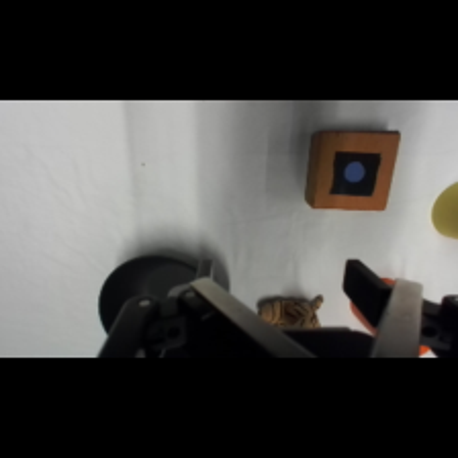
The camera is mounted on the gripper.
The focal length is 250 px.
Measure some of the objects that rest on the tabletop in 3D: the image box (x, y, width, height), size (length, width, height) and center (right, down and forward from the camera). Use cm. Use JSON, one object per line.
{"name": "orange wooden box", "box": [305, 131, 96, 80], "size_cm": [9.1, 8.7, 3.8], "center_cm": [14.2, -7.0, 30.1]}

